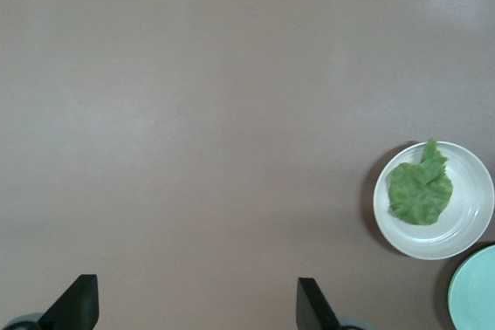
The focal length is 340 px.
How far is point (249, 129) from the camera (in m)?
0.581
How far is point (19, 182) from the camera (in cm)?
59.5
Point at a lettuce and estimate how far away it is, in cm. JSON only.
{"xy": [417, 191], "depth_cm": 56.5}
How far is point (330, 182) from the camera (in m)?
0.583
